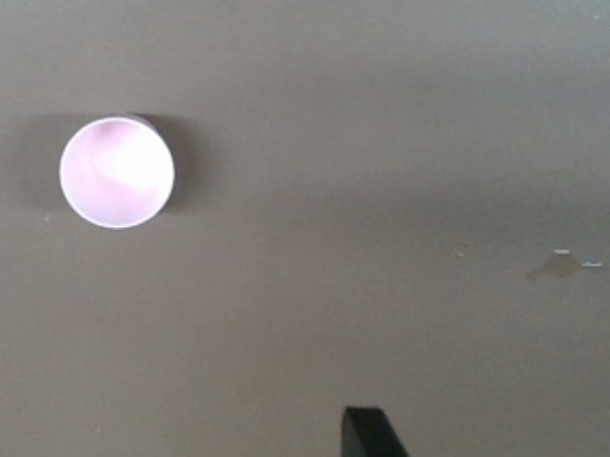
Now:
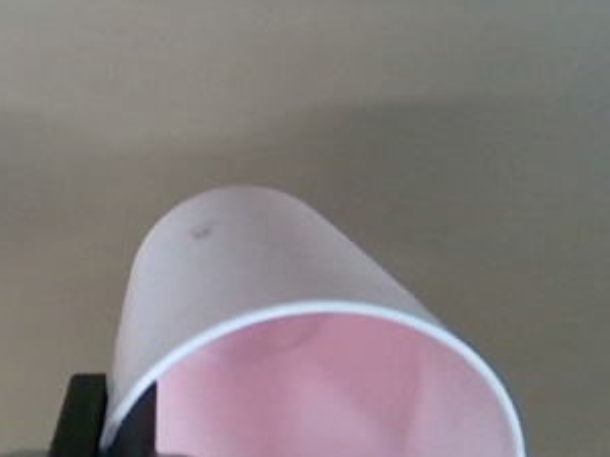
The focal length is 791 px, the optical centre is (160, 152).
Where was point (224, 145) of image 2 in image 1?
[260, 126]
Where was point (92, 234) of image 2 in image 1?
[184, 176]
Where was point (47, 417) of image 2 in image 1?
[150, 292]
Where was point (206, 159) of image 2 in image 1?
[250, 134]
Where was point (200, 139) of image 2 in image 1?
[247, 122]
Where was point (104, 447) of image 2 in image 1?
on the gripper
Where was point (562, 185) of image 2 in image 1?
[453, 157]
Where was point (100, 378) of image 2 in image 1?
on the gripper
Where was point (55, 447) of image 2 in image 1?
on the gripper
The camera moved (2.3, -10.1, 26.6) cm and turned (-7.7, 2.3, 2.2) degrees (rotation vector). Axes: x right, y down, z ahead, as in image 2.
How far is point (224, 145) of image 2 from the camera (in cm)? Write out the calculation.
Match in image 1: (260, 126)
Lens distortion: small
Corrected for the turn = (260, 126) rotated by (7.7, -2.3, -2.2) degrees = (226, 16)
Shift in y = 16 - 145 = -129 px
Pixels from centre = 16 - 152 = -136 px
Depth = (focal length * move down - pixels from centre * move ahead) / shift = (791 * (-10.1) - (-136) * 26.6) / (-129) = (-7989.1 - (-3617.6)) / (-129) = -4371.5 / (-129) = 33.9 cm
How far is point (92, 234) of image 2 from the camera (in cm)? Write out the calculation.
Match in image 1: (184, 176)
Lens distortion: small
Corrected for the turn = (184, 176) rotated by (7.7, -2.3, -2.2) degrees = (151, 69)
Shift in y = 69 - 234 = -165 px
Pixels from centre = 69 - 152 = -83 px
Depth = (focal length * move down - pixels from centre * move ahead) / shift = (791 * (-10.1) - (-83) * 26.6) / (-165) = (-7989.1 - (-2207.8)) / (-165) = -5781.3 / (-165) = 35.0 cm
